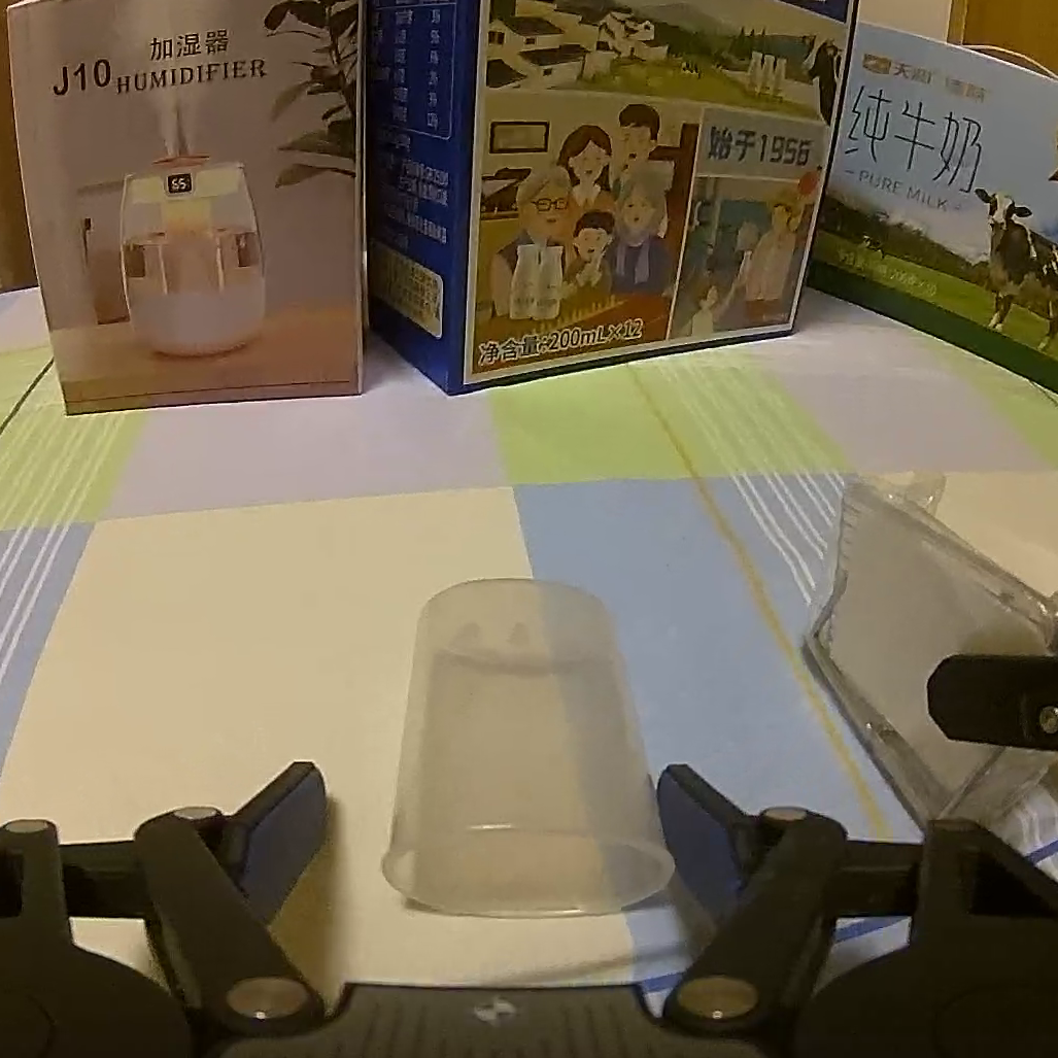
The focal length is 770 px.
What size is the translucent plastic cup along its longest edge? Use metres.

Roughly 0.077 metres.

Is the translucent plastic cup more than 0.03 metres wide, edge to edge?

yes

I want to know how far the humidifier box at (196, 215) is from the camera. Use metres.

About 0.250 metres from the camera.

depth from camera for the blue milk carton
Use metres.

Estimated at 0.282 metres.

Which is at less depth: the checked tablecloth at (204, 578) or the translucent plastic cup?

The translucent plastic cup is closer.

